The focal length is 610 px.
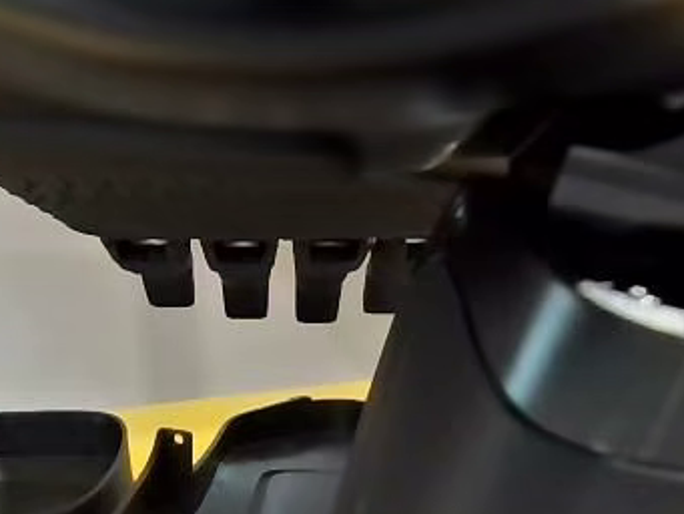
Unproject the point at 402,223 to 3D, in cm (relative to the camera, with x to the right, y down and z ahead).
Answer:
(0.8, -0.4, 8.3)

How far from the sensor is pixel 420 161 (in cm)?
6.6

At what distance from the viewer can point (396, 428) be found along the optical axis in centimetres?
7.2

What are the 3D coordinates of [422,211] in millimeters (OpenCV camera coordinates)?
(10, -5, 79)

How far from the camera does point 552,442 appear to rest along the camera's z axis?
0.199ft

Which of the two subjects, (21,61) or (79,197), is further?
(79,197)

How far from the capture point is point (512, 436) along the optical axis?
6.2 cm

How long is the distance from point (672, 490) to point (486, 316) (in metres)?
0.03

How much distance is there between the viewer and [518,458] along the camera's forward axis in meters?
0.06

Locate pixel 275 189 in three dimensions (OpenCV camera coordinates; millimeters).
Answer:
(-8, -7, 72)

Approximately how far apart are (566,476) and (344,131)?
41mm

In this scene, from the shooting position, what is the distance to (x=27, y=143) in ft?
0.20

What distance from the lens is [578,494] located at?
61 mm

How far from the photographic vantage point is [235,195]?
0.243ft

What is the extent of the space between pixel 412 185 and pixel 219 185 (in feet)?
0.07

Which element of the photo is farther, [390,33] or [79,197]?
[79,197]

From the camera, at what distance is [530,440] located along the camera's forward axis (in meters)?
0.06

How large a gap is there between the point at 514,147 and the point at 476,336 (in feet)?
0.06
